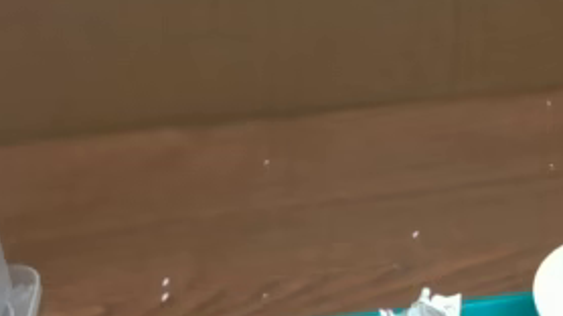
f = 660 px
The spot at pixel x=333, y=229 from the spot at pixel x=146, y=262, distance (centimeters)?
12.2
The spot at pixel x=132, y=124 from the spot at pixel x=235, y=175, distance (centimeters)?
14.5
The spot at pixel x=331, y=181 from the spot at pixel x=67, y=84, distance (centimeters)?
25.9
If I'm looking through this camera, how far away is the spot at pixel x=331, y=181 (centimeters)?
50.4
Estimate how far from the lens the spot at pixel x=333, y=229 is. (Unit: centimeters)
44.6
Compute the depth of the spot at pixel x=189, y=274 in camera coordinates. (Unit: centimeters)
42.0
